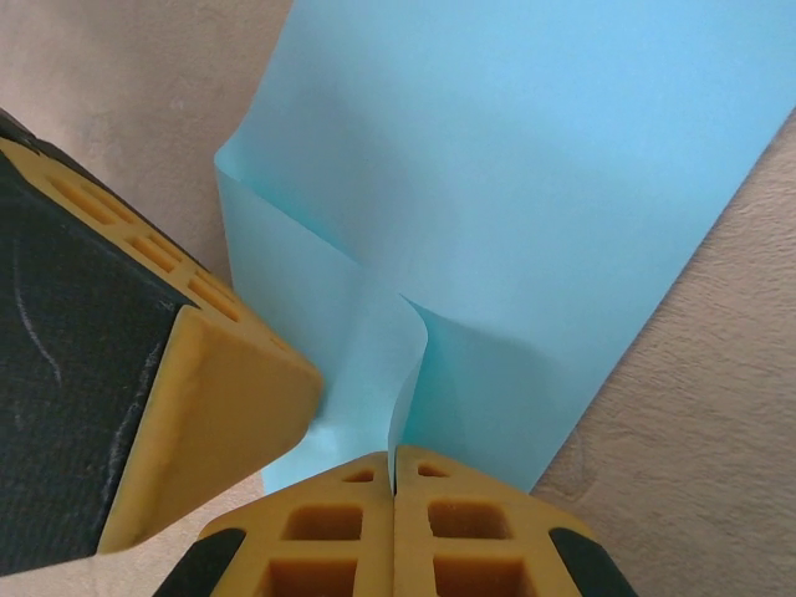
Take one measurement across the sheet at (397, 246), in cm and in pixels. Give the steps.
Real size: about 9.5 cm
Edge pixels: (228, 246), (697, 246)
Size in pixels = 697 - 228 = 469 px
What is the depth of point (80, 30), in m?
0.154
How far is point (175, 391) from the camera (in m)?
0.063
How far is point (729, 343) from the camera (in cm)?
7.1
